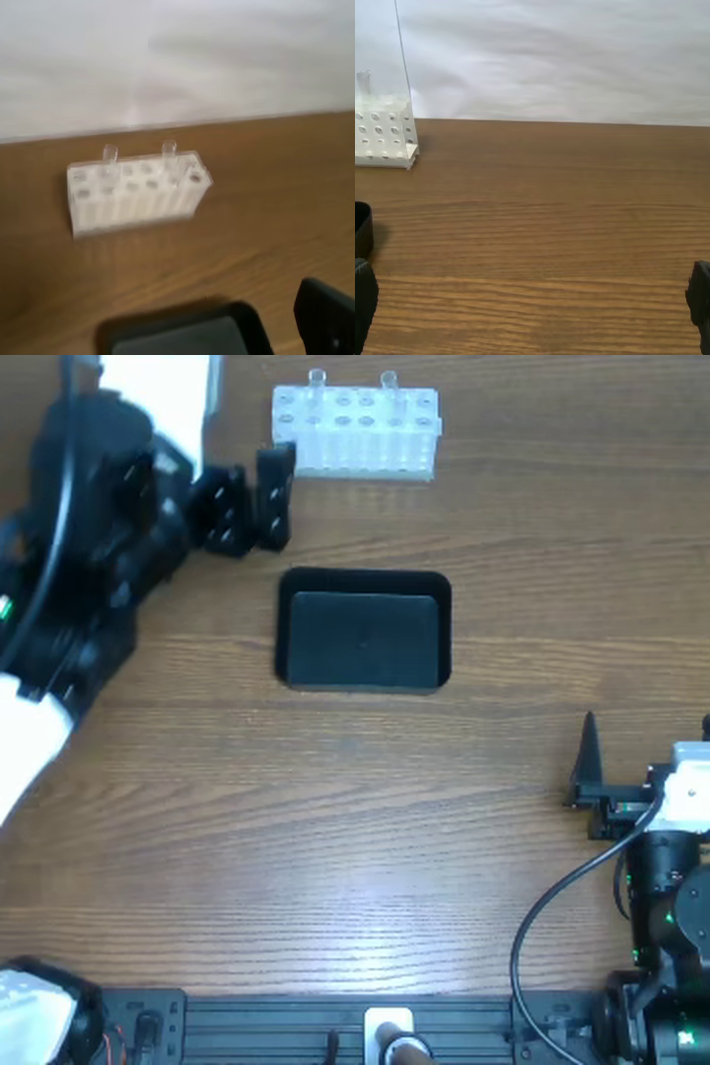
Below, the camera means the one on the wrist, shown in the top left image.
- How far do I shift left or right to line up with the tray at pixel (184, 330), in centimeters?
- Around 4.5 centimeters to the right.
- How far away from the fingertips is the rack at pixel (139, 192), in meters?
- Roughly 0.307 meters.
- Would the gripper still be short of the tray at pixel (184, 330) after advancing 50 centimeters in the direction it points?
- No
